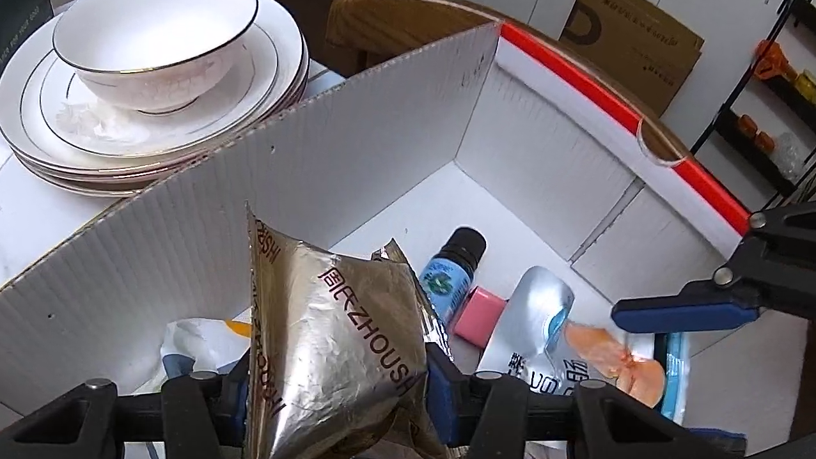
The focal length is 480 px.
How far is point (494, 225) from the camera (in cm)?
28.0
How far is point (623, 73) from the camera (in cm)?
131.6
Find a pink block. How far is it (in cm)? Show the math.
Position in the image: (481, 314)
Endpoints: (466, 341), (491, 292)
Size in the image = sqrt((491 - 466)^2 + (341 - 292)^2) = 55 px
Physical size: about 2.6 cm
Distance = focal length * physical size / size in the image = 480 * 2.6 / 55 = 22.7 cm
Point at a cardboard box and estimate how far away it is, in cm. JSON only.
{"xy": [382, 119], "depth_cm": 20.4}
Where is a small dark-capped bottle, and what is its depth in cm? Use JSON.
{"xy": [449, 273], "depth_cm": 22.7}
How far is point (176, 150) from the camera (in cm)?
24.0
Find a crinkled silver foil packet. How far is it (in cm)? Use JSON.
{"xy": [344, 324], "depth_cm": 12.5}
